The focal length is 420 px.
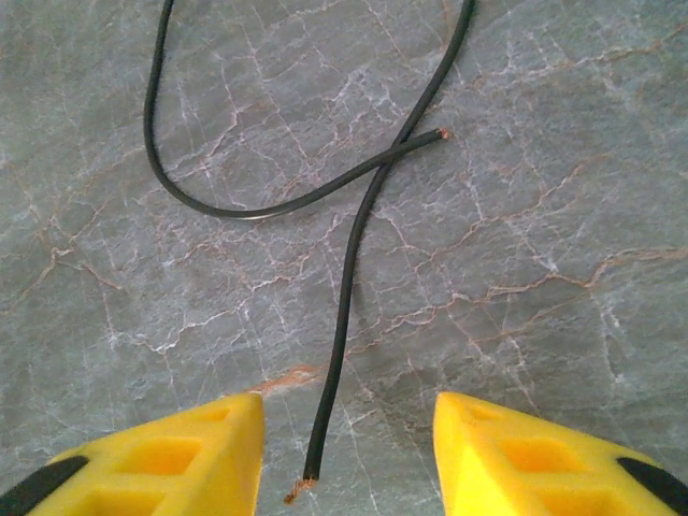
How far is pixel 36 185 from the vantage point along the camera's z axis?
0.19 metres

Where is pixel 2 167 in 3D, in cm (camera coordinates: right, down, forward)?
(-17.1, -4.3, 20.6)

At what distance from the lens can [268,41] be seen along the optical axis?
0.15 m

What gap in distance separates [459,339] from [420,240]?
3.0 cm

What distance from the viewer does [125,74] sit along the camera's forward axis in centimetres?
18.0

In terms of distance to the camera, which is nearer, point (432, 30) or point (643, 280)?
point (643, 280)

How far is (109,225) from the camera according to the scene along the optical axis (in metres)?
0.17

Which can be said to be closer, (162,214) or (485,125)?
(485,125)

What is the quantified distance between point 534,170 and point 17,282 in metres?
0.22

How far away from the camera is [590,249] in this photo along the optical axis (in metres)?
0.11

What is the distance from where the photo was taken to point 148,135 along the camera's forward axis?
168 mm

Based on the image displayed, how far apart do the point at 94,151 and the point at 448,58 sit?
15.3cm

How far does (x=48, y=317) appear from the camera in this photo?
0.591 ft

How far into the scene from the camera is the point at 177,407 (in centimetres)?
14.9

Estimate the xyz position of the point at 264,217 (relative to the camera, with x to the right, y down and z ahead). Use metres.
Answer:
(-0.028, -0.013, 0.143)

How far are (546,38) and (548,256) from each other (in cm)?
6.2

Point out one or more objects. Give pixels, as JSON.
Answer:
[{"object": "black cable", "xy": [349, 269]}]

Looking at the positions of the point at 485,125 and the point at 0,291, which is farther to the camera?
the point at 0,291
